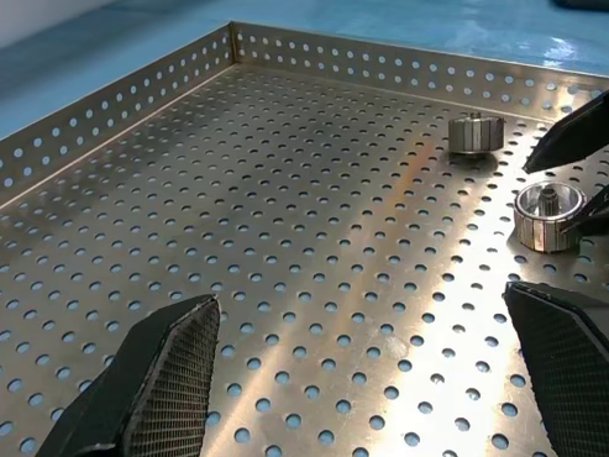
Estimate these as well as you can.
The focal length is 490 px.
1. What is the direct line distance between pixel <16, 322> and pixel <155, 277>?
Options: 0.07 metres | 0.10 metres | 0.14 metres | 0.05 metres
0.07 metres
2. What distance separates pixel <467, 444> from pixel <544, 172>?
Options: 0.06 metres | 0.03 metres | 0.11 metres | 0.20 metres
0.20 metres
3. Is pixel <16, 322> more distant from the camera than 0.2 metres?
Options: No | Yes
Yes
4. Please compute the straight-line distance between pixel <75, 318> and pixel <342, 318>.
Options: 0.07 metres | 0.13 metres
0.13 metres
